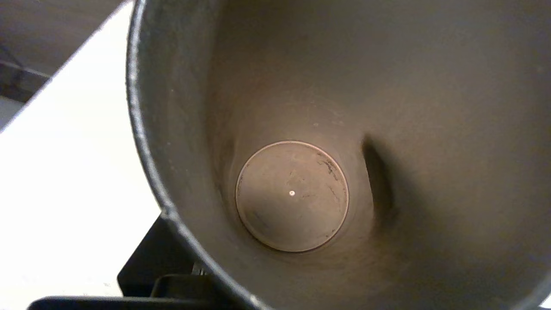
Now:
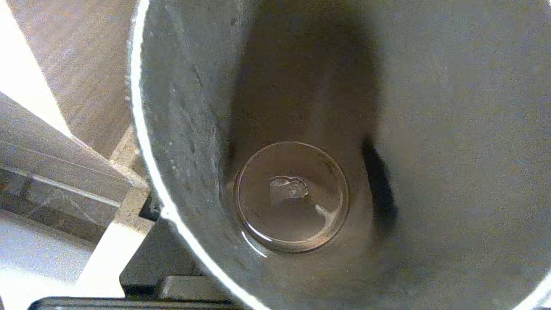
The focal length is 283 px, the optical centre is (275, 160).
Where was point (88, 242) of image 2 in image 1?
hidden
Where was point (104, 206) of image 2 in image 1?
hidden
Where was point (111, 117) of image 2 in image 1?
out of view
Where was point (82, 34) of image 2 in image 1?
out of view
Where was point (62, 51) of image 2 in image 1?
out of view
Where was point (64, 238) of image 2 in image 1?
hidden
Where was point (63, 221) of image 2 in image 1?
hidden
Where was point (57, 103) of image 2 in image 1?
out of view
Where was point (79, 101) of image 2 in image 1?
out of view
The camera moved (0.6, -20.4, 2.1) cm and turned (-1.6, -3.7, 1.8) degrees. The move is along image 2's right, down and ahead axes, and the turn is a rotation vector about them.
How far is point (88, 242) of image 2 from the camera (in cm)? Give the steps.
Same point in image 1: hidden, so can't triangulate
Depth by eye ≈ 50.0 cm
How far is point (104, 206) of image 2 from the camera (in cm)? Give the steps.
Same point in image 1: hidden, so can't triangulate
Depth by eye ≈ 53.0 cm
